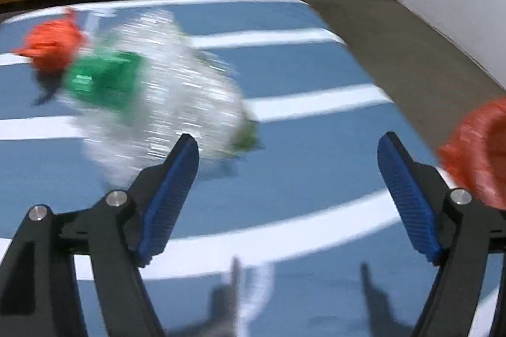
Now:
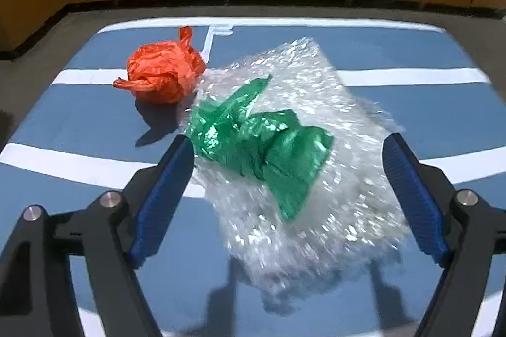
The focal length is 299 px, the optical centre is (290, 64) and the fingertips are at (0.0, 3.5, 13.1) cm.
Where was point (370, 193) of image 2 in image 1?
[192, 114]
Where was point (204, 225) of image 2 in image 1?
[81, 157]
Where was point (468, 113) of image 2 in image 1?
[309, 63]
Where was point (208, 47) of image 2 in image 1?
[91, 26]
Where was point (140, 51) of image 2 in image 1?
[34, 30]
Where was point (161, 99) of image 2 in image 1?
[50, 65]
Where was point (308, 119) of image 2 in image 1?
[149, 62]
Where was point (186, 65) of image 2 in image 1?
[67, 35]
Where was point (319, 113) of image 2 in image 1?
[159, 58]
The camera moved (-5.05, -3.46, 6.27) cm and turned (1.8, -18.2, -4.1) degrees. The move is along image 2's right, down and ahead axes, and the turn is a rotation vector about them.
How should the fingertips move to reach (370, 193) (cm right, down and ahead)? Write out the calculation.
In image 1: (192, 114)
Lens distortion: too large to triangulate
Depth: about 15.4 cm
Right of the camera: about 4.6 cm
Down from the camera: about 7.4 cm
Offset = (right, down, depth) - fingertips = (4.6, 7.4, 15.4) - (0.0, 3.5, 13.1) = (4.6, 3.9, 2.3) cm
Between the fingers? no
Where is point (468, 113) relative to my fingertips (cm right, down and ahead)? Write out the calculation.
In image 1: (309, 63)
Lens distortion: too large to triangulate
Depth: about 26.8 cm
Right of the camera: about 18.5 cm
Down from the camera: about 5.1 cm
Offset = (right, down, depth) - fingertips = (18.5, 5.1, 26.8) - (0.0, 3.5, 13.1) = (18.5, 1.6, 13.7) cm
Between the fingers? no
